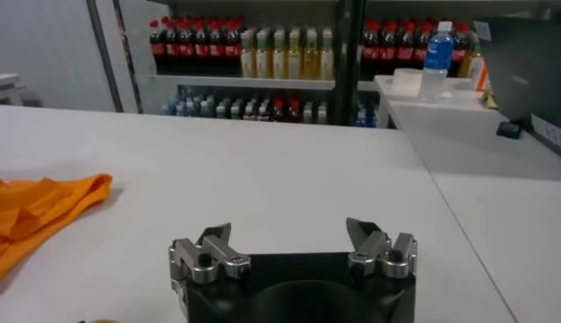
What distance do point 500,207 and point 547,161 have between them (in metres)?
0.22

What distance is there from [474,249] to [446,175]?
169mm

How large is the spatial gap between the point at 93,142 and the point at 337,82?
3.106 feet

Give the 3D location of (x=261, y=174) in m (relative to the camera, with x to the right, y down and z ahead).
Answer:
(-0.035, 0.015, 0.464)

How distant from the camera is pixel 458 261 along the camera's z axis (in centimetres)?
31.0

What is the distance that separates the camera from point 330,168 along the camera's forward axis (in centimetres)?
47.9

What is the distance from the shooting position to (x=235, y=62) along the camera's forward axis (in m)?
1.33

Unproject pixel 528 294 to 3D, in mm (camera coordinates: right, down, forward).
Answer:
(233, 123, 275)

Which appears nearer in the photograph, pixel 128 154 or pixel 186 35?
pixel 128 154

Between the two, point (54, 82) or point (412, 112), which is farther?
point (54, 82)

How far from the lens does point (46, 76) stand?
2087 mm

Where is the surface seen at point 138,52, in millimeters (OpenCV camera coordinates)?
(-957, -742, 1906)

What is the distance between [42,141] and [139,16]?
5.142ft

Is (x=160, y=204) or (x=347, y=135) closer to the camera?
(x=160, y=204)

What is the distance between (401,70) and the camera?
1.01m

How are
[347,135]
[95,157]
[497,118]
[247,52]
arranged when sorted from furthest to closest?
[247,52]
[497,118]
[347,135]
[95,157]

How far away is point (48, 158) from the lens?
1.677 ft

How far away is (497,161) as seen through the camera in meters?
0.51

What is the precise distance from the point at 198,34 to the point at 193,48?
6.5 cm

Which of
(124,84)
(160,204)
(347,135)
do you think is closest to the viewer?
(160,204)

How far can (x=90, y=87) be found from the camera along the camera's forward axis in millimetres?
2078

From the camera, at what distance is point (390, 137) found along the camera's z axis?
58.9cm

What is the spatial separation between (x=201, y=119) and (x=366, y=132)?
374 millimetres
